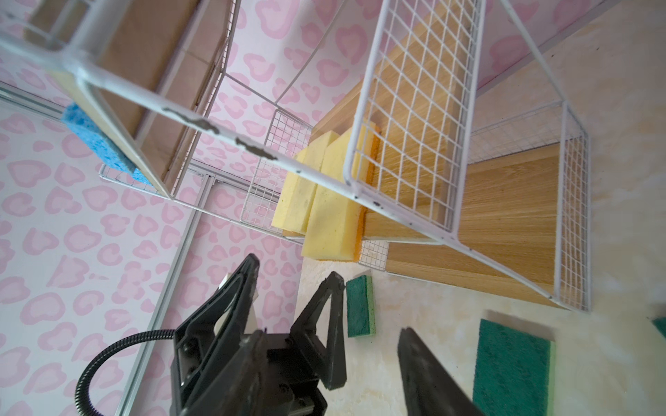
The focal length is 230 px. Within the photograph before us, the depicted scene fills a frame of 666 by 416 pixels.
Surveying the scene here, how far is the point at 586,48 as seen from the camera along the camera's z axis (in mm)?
315

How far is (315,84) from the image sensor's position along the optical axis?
19.99 inches

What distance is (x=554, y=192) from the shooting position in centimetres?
28.6

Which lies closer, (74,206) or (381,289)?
(381,289)

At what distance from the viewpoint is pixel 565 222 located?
0.867 feet

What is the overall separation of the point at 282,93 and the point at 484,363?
1.919 feet

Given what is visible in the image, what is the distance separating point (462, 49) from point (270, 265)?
0.863 m

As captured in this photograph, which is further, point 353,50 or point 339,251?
point 353,50

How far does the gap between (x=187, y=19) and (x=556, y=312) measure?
1.367 ft

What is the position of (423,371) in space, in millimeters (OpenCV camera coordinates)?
(28, 45, 70)

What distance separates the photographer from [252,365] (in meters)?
0.077

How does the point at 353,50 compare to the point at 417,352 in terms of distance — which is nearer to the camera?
the point at 417,352

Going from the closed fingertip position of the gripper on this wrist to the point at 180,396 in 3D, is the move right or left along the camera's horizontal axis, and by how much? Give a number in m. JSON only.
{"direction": "left", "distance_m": 0.079}

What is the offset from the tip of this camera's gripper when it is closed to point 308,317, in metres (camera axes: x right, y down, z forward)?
(-0.020, 0.041, 0.116)

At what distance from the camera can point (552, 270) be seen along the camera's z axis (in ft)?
0.870

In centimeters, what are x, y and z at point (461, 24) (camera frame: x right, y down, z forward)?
(8.7, -11.6, 15.6)

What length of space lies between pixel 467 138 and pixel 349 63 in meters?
0.392

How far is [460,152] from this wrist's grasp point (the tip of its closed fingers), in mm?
126

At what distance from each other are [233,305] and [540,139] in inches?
16.76

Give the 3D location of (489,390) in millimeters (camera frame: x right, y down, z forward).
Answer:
(188, 201, 276)

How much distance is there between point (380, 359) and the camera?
0.447 metres

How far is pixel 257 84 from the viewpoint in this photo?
1.738ft

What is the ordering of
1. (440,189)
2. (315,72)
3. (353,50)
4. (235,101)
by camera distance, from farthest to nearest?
(235,101) > (315,72) > (353,50) > (440,189)

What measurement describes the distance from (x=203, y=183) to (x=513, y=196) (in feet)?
2.827

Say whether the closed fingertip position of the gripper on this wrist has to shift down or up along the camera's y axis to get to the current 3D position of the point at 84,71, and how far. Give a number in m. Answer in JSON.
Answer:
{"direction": "up", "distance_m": 0.083}

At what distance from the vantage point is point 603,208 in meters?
0.257

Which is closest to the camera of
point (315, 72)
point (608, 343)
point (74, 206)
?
point (608, 343)
